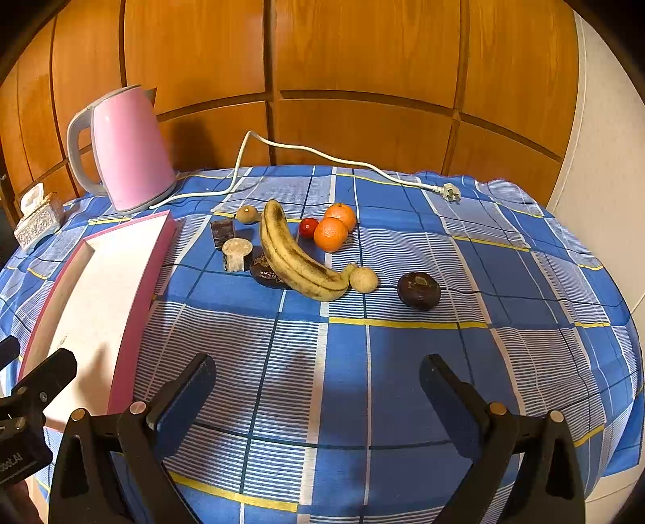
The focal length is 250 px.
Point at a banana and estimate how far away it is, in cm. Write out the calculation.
Location: (319, 282)
Edge pixels: (259, 224), (344, 292)
Span in the image = √((344 − 259)² + (292 − 224)²) = 109 px
Real span ≈ 9.9 cm
Depth = focal length × real span / span in the image = 250 × 9.9 / 109 = 22.7 cm
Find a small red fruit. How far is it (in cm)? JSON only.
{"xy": [307, 226], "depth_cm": 28.9}
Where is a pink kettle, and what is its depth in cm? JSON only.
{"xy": [131, 155], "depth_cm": 29.1}
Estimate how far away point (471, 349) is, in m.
0.19
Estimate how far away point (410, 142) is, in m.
0.43
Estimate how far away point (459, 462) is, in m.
0.12
